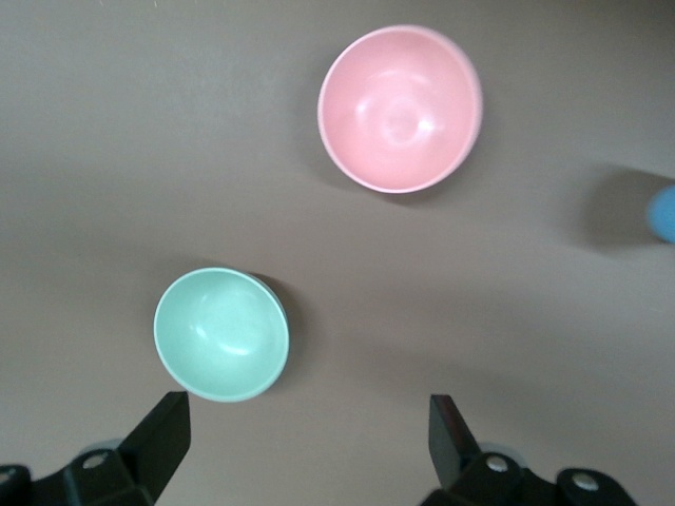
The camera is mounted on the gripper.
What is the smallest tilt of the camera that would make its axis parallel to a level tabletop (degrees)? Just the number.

79

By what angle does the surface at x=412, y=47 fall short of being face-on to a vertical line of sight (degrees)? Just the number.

50

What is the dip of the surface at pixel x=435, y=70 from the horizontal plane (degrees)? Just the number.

49

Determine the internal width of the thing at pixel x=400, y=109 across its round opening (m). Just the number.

0.129

